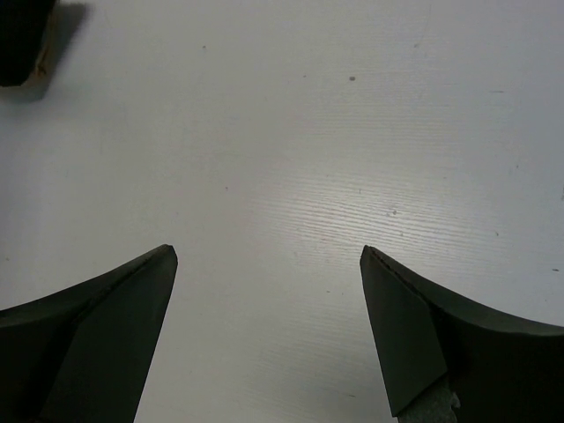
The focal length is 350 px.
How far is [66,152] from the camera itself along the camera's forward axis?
19.46 inches

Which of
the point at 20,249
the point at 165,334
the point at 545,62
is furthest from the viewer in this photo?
the point at 20,249

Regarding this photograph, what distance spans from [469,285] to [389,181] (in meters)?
0.121

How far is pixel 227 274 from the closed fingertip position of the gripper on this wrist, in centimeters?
24.3

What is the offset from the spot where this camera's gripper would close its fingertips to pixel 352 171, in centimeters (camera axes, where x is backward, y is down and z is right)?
(-21.1, -6.4, 7.9)

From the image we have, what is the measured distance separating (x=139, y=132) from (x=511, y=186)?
435 mm

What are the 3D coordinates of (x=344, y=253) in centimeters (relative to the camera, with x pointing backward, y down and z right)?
(-34.7, 3.7, 6.2)

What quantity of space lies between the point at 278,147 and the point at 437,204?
6.99 inches

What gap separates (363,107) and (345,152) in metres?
0.055

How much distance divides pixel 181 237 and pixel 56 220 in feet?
0.675

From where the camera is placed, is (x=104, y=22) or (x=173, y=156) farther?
(x=104, y=22)

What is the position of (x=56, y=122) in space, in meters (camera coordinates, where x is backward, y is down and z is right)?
(-0.513, -0.143, -0.339)

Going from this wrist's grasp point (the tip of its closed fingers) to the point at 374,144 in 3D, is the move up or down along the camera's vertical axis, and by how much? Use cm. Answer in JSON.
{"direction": "up", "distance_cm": 9.2}

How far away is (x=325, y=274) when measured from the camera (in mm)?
349

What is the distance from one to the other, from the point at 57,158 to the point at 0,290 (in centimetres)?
20.3

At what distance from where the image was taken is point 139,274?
0.113 m

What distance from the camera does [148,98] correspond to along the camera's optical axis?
466 mm

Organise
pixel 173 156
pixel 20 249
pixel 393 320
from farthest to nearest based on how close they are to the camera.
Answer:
1. pixel 20 249
2. pixel 173 156
3. pixel 393 320

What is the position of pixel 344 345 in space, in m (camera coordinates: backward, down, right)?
(-0.330, 0.123, 0.059)

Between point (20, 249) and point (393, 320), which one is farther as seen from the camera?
point (20, 249)

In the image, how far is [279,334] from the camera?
1.152 ft

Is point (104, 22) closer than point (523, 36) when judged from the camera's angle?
No

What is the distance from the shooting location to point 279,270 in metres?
0.364

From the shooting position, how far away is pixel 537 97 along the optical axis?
320mm

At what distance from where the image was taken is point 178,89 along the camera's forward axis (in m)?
0.453

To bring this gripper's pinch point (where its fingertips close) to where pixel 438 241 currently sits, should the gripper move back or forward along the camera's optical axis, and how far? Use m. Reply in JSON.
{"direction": "forward", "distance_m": 0.173}

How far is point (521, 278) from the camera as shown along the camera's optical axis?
0.972 ft
